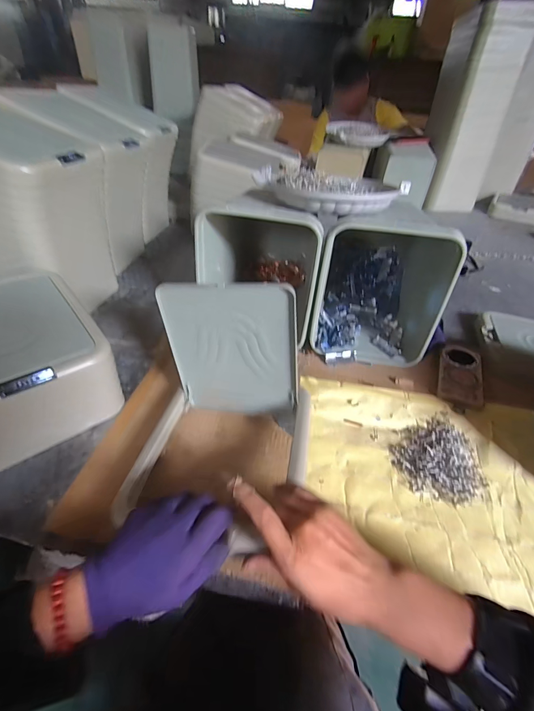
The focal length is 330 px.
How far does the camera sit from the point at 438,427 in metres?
0.533

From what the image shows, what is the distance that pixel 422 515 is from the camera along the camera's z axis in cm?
42.6

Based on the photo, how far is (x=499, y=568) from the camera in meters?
0.384

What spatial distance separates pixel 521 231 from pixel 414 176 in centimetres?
51.4

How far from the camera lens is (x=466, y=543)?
1.320ft

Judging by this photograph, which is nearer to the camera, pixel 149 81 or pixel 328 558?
pixel 328 558

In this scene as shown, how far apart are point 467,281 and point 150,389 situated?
892mm

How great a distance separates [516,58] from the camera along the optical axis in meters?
1.145

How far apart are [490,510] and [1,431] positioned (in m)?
0.631

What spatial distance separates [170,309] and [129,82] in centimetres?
165.9

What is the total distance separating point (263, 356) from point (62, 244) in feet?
1.472

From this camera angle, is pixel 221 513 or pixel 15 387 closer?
pixel 221 513

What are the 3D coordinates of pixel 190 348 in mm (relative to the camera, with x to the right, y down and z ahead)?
(-108, -9, 464)

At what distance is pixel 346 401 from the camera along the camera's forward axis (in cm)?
56.4

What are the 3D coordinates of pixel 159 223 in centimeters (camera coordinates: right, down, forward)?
(-34.9, -42.7, 106.8)

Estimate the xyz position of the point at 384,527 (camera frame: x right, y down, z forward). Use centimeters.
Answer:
(14.6, 21.4, 41.3)

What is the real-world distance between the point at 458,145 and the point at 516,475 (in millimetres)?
1347

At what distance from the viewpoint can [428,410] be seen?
56.4cm

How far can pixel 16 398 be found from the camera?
0.382 m

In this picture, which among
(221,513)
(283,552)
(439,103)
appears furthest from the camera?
(439,103)

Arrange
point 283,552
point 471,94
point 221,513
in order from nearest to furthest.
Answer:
1. point 283,552
2. point 221,513
3. point 471,94

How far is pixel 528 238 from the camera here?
1.323 meters

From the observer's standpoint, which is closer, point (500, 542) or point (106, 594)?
point (106, 594)
